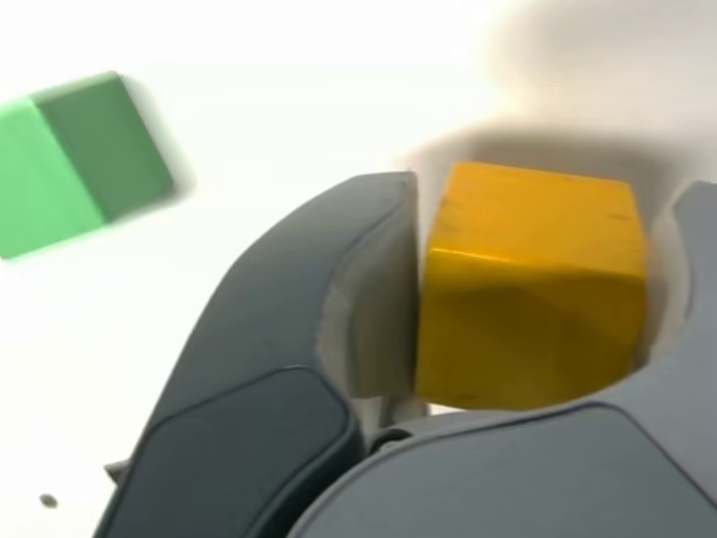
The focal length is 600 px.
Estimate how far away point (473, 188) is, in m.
0.133
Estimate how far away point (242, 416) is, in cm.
6.9
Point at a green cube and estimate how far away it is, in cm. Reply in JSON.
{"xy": [66, 159], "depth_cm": 16.0}
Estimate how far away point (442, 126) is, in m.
0.185
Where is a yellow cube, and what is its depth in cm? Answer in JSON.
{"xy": [534, 266], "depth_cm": 10.8}
